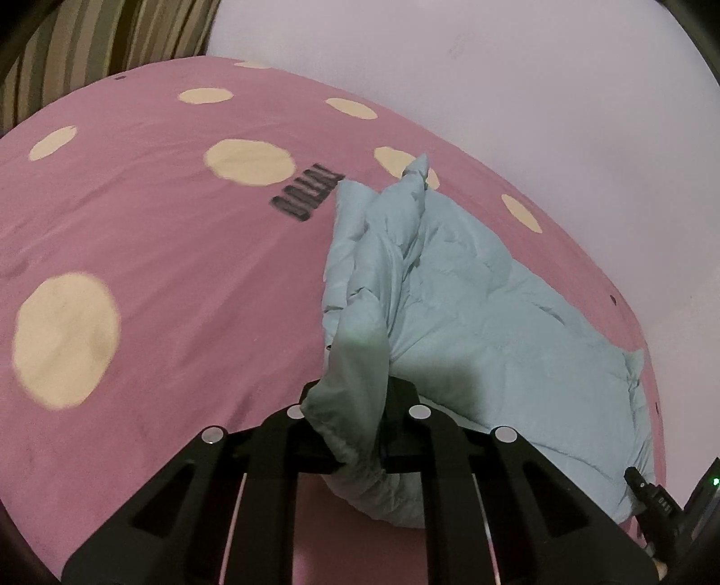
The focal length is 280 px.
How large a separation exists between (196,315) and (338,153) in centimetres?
29.3

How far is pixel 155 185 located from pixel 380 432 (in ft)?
0.926

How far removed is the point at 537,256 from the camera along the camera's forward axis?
1.319 ft

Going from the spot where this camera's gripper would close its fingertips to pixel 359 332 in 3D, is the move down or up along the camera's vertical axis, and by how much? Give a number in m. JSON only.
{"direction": "up", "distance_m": 0.021}

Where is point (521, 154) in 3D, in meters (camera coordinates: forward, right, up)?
(0.507, 0.382, 0.323)

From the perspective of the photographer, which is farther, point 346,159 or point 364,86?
point 364,86

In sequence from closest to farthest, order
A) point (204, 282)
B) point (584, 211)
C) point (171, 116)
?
point (204, 282) < point (171, 116) < point (584, 211)

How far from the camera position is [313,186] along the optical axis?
286 mm

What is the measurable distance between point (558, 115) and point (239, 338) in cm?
71.4

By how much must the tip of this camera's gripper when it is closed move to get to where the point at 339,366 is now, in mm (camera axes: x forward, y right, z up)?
(-42, -6, 11)

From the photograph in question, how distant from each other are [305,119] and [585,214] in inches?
26.83

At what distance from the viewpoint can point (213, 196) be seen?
0.224 m

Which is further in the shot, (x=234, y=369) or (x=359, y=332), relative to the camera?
(x=234, y=369)

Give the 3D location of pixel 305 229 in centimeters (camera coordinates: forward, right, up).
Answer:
(24.4, -4.8, 5.7)

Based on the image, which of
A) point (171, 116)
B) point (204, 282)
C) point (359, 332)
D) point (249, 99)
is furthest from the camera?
point (249, 99)

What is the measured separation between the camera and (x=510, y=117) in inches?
18.23

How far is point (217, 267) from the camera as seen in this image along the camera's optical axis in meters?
0.186

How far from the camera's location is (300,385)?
16.4 centimetres

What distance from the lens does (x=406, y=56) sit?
461 millimetres

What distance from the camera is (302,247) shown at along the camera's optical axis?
230 mm

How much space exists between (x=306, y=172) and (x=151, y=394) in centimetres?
27.3

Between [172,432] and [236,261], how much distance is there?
131 millimetres

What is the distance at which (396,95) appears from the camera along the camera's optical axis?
54.0cm

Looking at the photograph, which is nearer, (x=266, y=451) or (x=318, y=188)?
(x=266, y=451)

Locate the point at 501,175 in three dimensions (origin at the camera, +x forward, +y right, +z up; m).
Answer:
(0.567, 0.347, 0.284)

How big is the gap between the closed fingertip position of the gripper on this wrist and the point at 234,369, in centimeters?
7.8

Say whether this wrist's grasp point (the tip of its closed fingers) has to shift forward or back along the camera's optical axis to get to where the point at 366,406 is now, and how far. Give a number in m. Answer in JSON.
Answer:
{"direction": "back", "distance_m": 0.048}
